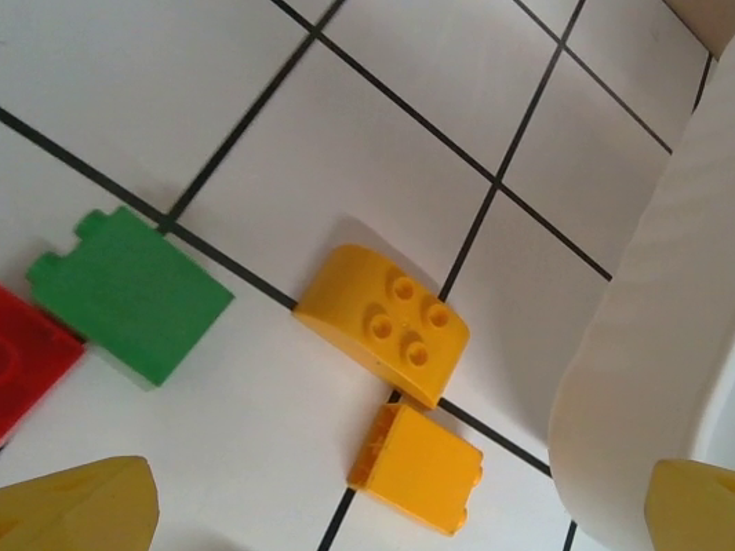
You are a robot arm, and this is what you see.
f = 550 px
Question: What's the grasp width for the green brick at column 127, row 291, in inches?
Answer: 1.5 in

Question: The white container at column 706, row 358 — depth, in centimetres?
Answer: 12.8 cm

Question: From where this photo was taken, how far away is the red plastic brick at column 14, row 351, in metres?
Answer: 0.133 m

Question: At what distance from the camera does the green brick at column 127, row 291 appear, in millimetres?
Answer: 140 mm

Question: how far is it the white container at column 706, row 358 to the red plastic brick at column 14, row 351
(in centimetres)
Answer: 16.7 cm

